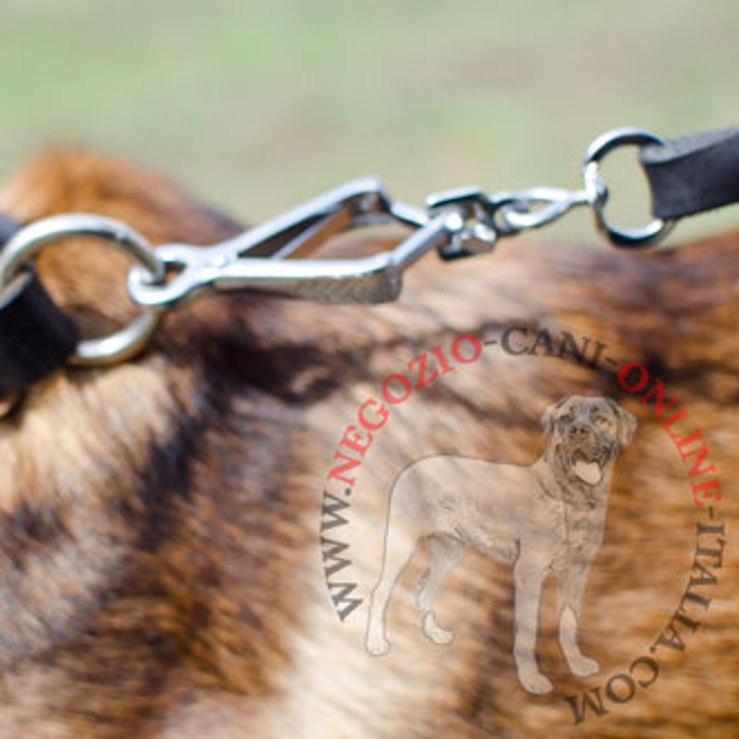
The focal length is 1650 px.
A grasp on the metal d-ring located at <94, 231> requires a jaw opening of about 40 mm.
The range from the camera to the metal d-ring located at <94, 231> is 405 mm.
